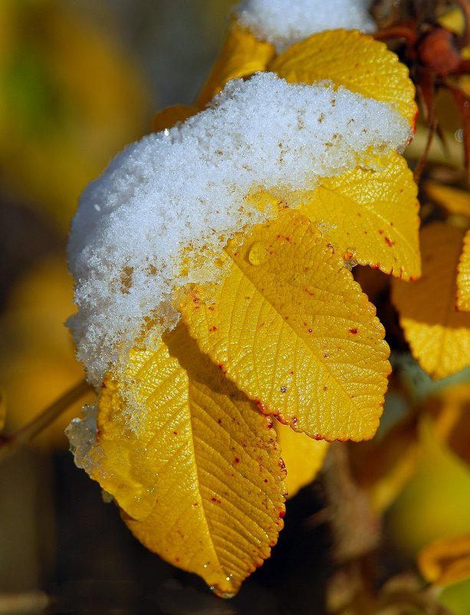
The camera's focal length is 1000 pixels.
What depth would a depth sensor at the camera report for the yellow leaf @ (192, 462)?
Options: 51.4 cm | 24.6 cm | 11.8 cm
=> 11.8 cm
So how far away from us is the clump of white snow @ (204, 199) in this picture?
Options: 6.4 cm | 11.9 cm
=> 11.9 cm
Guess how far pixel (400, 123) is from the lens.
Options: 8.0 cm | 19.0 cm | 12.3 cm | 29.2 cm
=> 12.3 cm
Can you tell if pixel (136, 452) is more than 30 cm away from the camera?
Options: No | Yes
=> No
